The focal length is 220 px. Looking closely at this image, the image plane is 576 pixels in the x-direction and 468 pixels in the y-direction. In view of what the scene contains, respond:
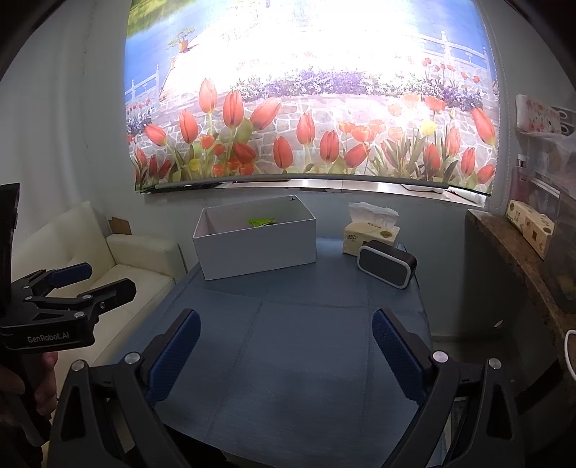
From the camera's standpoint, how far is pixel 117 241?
3.514ft

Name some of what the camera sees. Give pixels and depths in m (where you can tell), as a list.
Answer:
- green packet (262, 222)
- box (257, 248): 0.509 m

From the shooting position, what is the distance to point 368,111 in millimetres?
509

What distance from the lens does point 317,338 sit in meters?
0.36

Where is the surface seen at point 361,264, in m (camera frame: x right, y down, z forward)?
(0.185, 0.039, 0.511)

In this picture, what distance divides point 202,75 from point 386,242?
78.8 centimetres

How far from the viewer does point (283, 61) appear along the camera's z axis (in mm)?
486

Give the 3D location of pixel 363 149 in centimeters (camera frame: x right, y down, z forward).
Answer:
(23.0, -28.8, 57.2)

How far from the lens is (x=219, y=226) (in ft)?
2.21

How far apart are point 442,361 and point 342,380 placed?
0.27m

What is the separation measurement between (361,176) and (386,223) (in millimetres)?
182

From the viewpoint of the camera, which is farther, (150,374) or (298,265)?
(298,265)

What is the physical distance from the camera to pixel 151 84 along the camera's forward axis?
58.5 centimetres

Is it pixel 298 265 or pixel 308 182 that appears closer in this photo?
pixel 298 265

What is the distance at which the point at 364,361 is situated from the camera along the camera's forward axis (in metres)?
0.31

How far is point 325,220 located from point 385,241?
11.18 inches

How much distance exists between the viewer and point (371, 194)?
0.66m

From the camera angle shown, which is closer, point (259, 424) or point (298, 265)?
point (259, 424)
